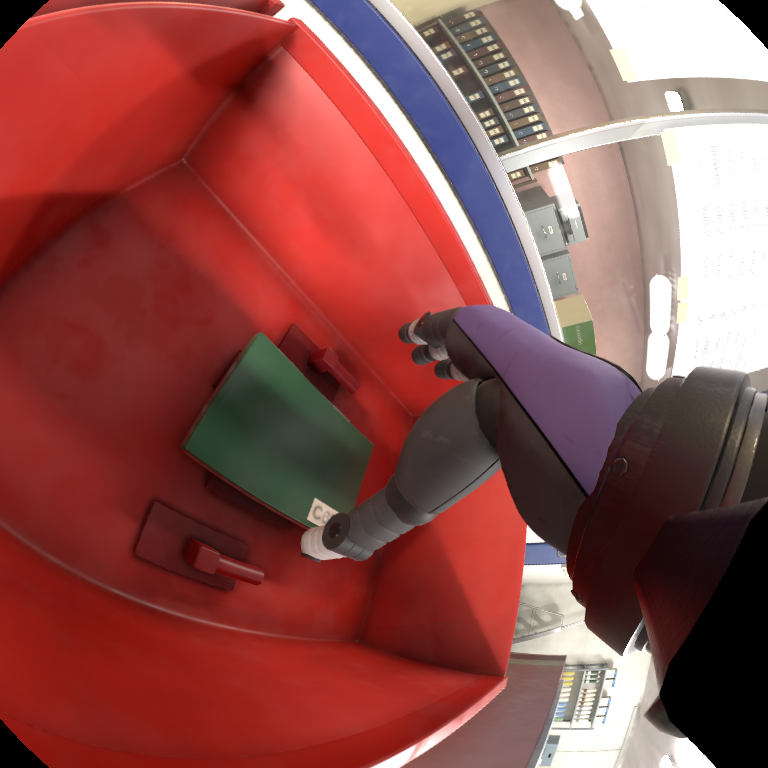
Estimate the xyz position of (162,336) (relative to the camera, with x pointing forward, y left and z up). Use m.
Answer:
(0.177, 0.157, 0.034)

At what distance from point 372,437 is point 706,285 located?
1.542 ft

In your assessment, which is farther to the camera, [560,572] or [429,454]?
[560,572]

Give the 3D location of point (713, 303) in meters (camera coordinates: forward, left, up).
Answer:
(0.221, -0.427, 0.104)

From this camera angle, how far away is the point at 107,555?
11.2 cm

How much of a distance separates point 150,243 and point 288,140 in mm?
132

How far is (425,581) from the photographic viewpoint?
27.0 cm

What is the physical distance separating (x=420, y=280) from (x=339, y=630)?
35.3 cm

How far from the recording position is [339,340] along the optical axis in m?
0.338

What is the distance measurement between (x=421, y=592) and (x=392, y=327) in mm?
278

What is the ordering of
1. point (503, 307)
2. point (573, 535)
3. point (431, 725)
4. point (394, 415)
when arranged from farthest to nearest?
point (394, 415) → point (503, 307) → point (431, 725) → point (573, 535)

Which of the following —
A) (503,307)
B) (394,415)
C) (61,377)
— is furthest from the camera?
(394,415)

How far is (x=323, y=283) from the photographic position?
0.936 ft

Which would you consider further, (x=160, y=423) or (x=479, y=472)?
(x=160, y=423)

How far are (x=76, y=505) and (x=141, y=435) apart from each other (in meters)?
0.066

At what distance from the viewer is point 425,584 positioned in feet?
0.877

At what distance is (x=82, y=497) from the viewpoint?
0.110 meters

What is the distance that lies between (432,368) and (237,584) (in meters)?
0.291

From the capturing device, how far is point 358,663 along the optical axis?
176 mm

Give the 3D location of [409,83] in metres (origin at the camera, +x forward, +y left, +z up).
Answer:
(0.162, -0.021, 0.242)

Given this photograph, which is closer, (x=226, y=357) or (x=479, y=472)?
(x=479, y=472)

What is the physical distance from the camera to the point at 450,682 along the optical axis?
15.3 cm

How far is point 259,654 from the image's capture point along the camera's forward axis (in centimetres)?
13.4
